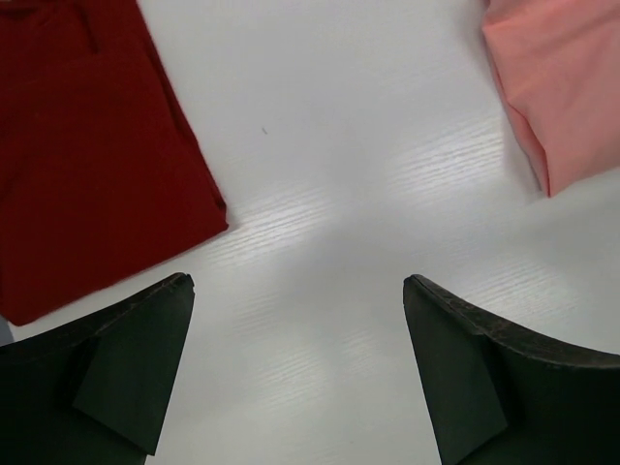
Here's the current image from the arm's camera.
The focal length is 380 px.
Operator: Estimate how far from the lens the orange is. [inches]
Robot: No orange in view, so I can't say.
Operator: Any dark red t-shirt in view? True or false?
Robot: True
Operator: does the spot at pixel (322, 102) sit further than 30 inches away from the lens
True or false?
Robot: False
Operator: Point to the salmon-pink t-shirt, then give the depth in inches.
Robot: (568, 87), 12.2 inches
